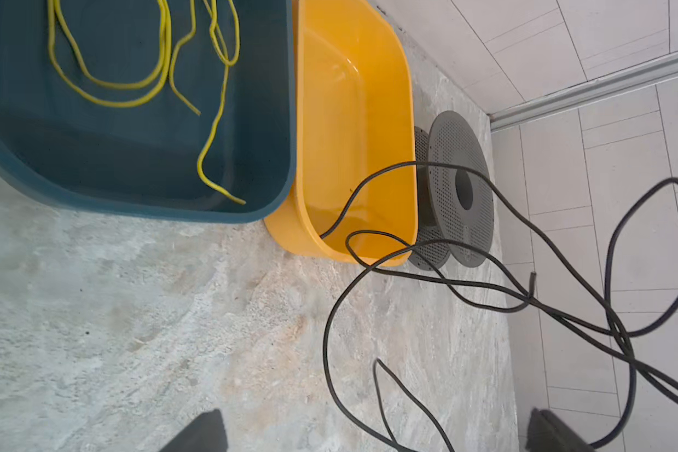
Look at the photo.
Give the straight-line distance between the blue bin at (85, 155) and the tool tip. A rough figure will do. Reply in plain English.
My estimate: 230 mm.
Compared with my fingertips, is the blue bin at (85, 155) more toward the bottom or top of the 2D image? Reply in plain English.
The blue bin at (85, 155) is closer to the top edge than the fingertips.
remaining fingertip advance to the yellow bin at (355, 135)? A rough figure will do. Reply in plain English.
The yellow bin at (355, 135): 362 mm.
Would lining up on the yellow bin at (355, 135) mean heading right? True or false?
false
